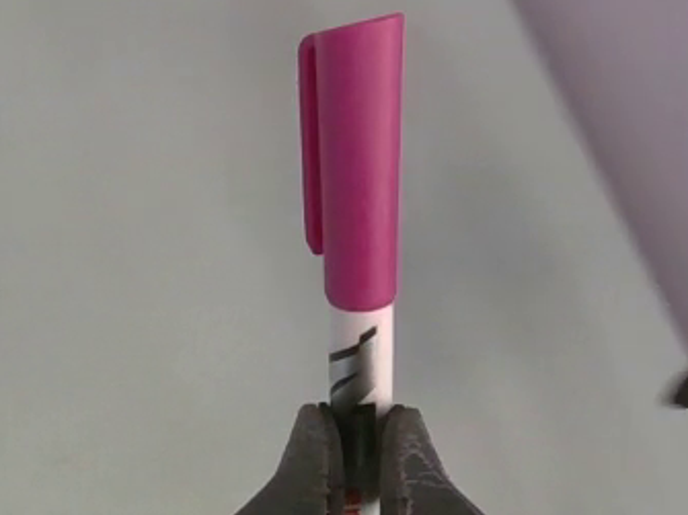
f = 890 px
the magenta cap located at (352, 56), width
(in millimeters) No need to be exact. 14 mm
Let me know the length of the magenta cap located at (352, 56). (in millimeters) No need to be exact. 40 mm
